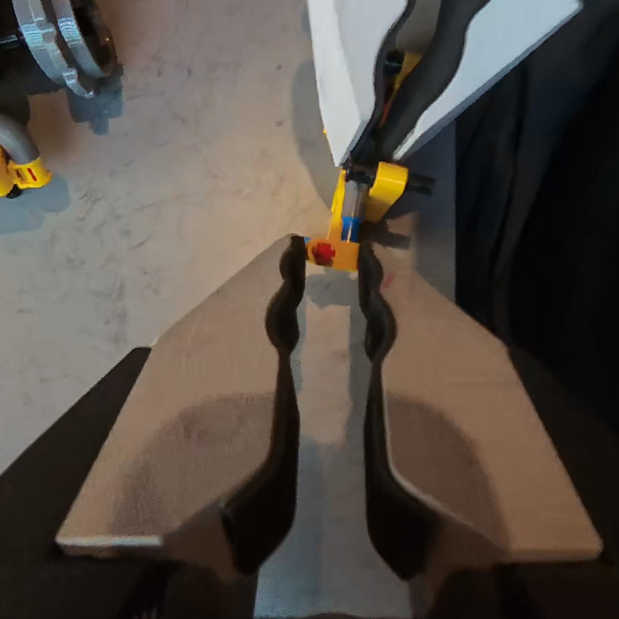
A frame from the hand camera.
### How far away from the viewer does the point at (136, 156) sit?
Its depth is about 0.177 m.

### How far away from the viewer does the grey table seen at (181, 6) sit?
Its depth is about 0.180 m.

### How far away from the viewer does the point at (210, 559) sit?
Its depth is about 0.069 m.

### How far away from the viewer does the point at (492, 588) sit?
Its depth is about 0.059 m.

### How far away from the viewer does the point at (494, 29) sit?
Its depth is about 0.113 m.

### How far away from the viewer does the point at (75, 322) sit?
Its depth is about 0.173 m.

### Camera-wise, the point at (214, 504) or the point at (384, 284), which is closer?
Pretty sure it's the point at (214, 504).

### How far are the grey table seen at (181, 6) and the point at (384, 284) from each other?
0.134 m

